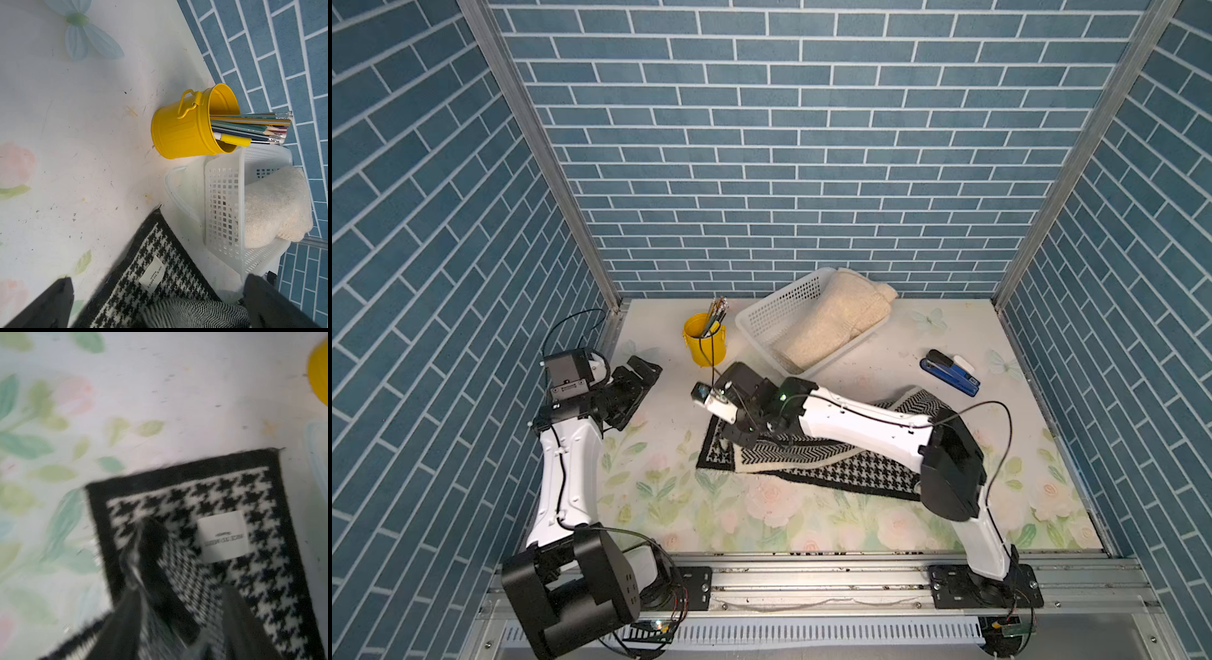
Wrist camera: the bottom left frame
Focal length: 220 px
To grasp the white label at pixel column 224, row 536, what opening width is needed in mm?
51mm
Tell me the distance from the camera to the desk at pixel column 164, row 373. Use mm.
248mm
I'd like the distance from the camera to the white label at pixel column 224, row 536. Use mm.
219mm
